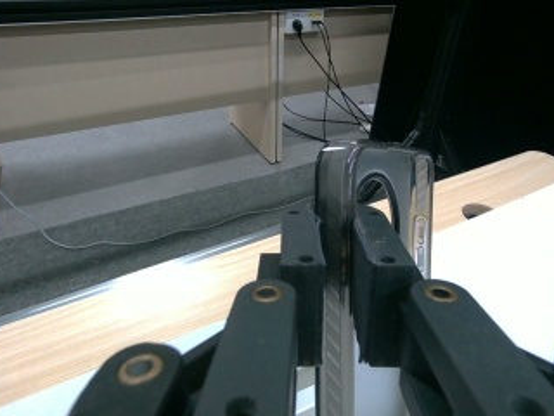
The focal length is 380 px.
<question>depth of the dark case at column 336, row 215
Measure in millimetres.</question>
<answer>approx. 103 mm</answer>
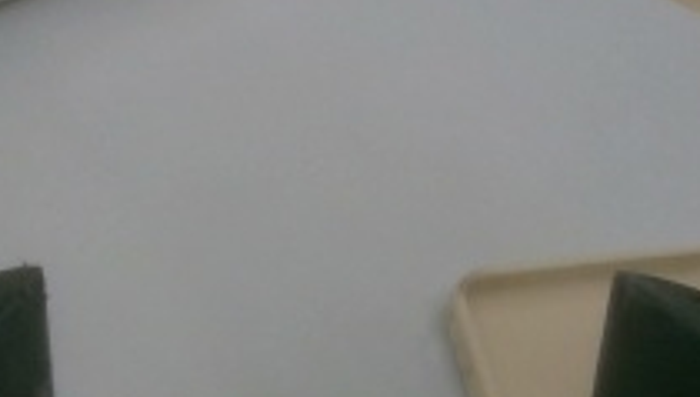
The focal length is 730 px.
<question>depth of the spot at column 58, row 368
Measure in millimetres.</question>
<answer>approx. 207 mm</answer>
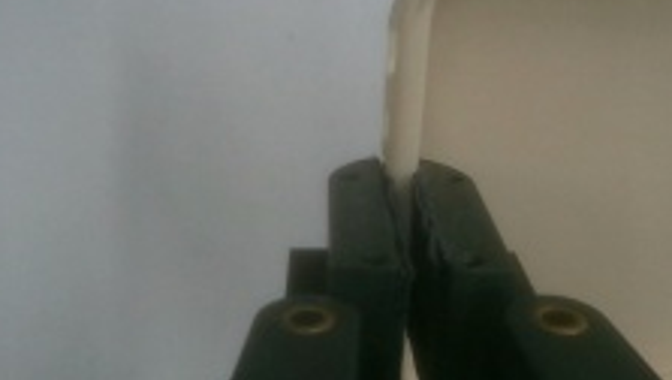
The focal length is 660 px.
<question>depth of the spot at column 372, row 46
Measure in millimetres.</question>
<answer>approx. 225 mm</answer>
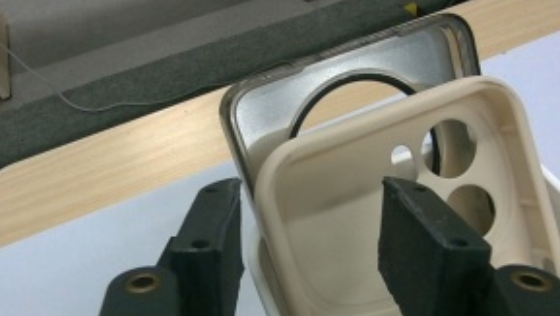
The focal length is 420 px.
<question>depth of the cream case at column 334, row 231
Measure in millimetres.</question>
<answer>approx. 119 mm</answer>
